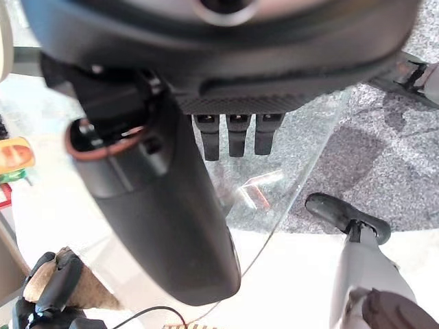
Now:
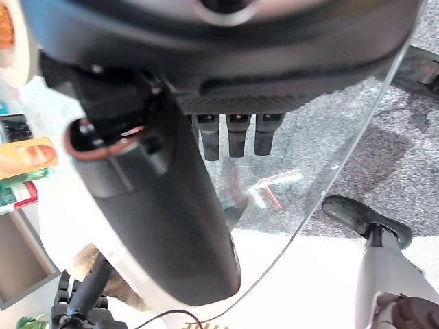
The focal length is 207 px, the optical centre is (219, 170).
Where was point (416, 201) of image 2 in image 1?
[394, 197]
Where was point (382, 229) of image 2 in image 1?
[361, 225]
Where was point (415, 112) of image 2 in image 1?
[392, 110]
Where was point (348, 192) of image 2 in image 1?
[330, 190]
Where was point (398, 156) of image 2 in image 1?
[376, 154]
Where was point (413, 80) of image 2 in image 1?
[389, 80]
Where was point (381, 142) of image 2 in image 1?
[360, 141]
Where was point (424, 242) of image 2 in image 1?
[401, 237]
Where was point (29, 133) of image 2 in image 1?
[5, 133]
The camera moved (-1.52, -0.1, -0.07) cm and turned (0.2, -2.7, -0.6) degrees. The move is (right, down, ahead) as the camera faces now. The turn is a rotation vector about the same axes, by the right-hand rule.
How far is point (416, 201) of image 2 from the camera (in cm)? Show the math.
In image 1: (394, 197)
Lens distortion: small
Without the rotation = (394, 197) rotated by (-0.2, 2.7, 0.6) degrees = (411, 201)
Disparity in x = 411 − 416 = -5 px, too small to triangulate
Depth by eye ≈ 48.8 cm
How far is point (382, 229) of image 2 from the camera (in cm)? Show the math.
In image 1: (361, 225)
Lens distortion: small
Without the rotation = (361, 225) rotated by (-0.2, 2.7, 0.6) degrees = (375, 229)
Disparity in x = 375 − 382 = -7 px, too small to triangulate
Depth by eye ≈ 50.0 cm
